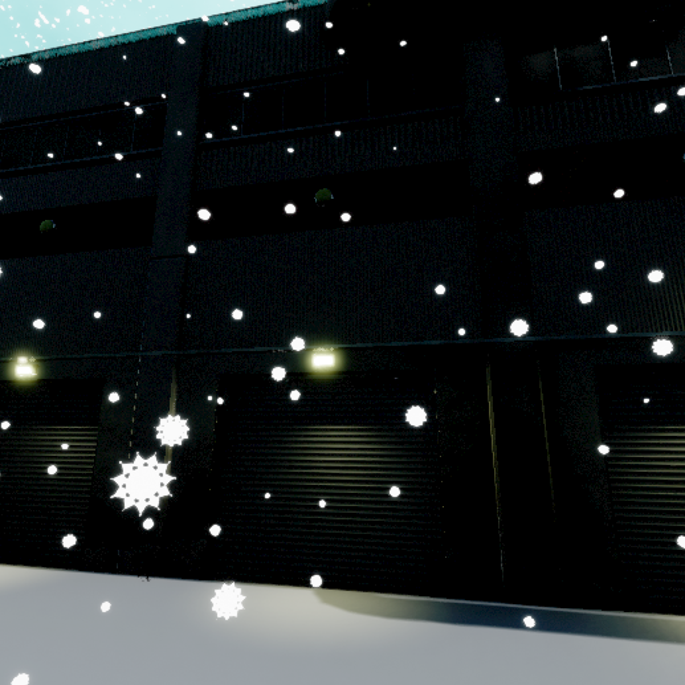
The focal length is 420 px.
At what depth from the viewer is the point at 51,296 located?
36.7 feet

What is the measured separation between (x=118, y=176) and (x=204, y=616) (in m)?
11.2

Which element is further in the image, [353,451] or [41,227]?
[41,227]

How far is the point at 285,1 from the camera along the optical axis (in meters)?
12.0

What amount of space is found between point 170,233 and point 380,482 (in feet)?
26.4

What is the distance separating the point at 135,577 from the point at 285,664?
5.07m

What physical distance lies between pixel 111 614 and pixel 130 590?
120 cm

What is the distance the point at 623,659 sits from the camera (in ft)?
19.0

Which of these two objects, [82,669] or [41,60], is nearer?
[82,669]

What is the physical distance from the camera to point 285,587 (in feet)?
27.3

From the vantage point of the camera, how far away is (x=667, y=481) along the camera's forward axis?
27.3 ft

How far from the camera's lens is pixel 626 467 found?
8.49 metres

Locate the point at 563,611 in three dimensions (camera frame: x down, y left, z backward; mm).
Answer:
(4653, -3788, -7447)

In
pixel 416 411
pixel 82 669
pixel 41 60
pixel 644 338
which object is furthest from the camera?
pixel 41 60

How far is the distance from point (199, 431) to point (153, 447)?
1.10 m

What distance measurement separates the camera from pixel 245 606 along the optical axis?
287 inches

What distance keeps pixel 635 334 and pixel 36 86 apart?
18010 millimetres

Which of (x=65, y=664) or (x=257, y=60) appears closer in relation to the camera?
(x=65, y=664)

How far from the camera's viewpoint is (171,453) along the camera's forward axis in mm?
9574

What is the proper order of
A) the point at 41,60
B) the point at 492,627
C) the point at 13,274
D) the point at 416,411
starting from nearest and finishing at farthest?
the point at 416,411, the point at 492,627, the point at 13,274, the point at 41,60

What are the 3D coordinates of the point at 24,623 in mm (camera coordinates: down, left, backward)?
(4397, 4981, -6330)

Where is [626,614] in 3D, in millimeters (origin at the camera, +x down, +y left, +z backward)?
(4644, -4804, -7410)

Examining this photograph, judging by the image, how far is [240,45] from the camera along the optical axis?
12.2 meters
